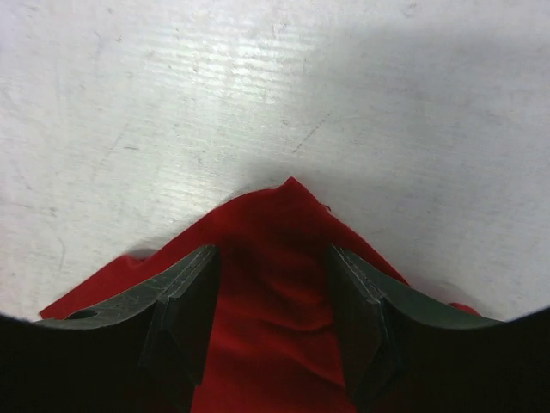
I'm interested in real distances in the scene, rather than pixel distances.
The Euclidean distance from the spot at pixel 245,399 to the spot at pixel 534,93 measures 18.6cm.
The camera is separated from the spot at pixel 205,205 by 15.9cm.
The spot at pixel 187,244 appears at a camera distance of 16.2cm.
The straight-line distance between the spot at pixel 187,244 and the spot at pixel 72,87 is 8.8cm.
Depth-wise, of the spot at pixel 245,399 and the spot at pixel 353,121, the nearer is the spot at pixel 353,121.
Relative to the camera, the spot at pixel 534,93 sits at a depth of 12.4cm.
The spot at pixel 501,59 has a depth from the camera of 12.3cm.
